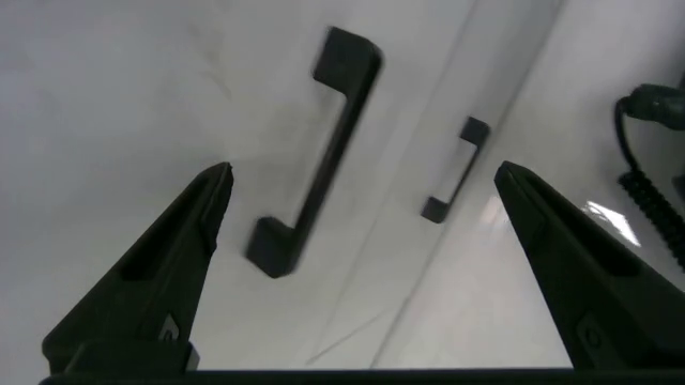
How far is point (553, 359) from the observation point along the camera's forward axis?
1.485 ft
